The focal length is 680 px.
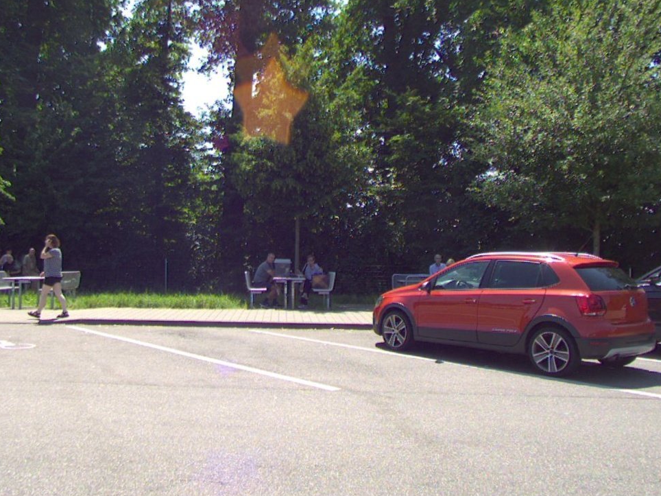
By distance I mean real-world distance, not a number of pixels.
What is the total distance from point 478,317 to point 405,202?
16181mm

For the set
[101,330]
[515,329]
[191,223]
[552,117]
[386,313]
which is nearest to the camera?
[515,329]

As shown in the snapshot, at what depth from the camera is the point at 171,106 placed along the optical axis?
26222 millimetres

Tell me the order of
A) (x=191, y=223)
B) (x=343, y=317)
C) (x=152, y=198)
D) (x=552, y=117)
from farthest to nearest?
1. (x=191, y=223)
2. (x=152, y=198)
3. (x=552, y=117)
4. (x=343, y=317)

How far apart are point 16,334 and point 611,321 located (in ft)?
29.0

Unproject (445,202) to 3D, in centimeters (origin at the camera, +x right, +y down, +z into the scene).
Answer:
(399, -157, 2523)

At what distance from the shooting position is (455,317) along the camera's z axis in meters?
9.87

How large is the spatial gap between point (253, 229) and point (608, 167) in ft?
41.1

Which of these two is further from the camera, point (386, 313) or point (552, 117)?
point (552, 117)

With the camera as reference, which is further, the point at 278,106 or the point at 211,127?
the point at 211,127

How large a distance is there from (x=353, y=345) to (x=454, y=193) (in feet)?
50.4

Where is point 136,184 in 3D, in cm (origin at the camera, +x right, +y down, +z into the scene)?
(-787, -247, 2681)

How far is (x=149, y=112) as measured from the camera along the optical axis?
27431 millimetres

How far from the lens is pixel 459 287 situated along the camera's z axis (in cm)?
991

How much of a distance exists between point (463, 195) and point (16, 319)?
55.0 feet

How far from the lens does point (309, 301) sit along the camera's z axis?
18.4 m

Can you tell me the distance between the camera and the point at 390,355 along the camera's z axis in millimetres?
9895

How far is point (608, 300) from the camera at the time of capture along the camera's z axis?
869cm

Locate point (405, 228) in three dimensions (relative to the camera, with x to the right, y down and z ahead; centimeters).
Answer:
(259, -67, 2519)

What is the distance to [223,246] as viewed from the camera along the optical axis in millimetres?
27126

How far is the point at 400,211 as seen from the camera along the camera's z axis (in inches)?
1069

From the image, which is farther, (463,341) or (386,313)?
(386,313)

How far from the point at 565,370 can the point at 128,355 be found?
18.1 feet
